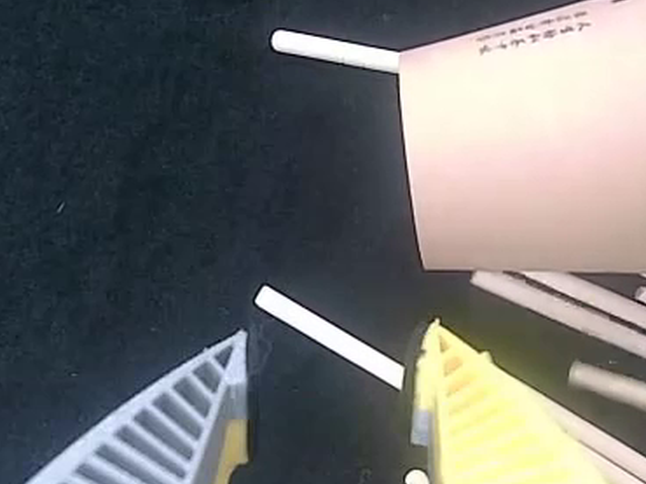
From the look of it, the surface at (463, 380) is 0.12 meters from the camera.
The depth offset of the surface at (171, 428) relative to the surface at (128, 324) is -0.11 meters.
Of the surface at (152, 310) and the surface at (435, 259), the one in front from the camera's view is the surface at (435, 259).
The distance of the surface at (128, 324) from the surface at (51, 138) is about 0.06 meters.
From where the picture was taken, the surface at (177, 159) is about 0.22 meters away.
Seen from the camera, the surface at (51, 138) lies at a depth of 0.22 meters.
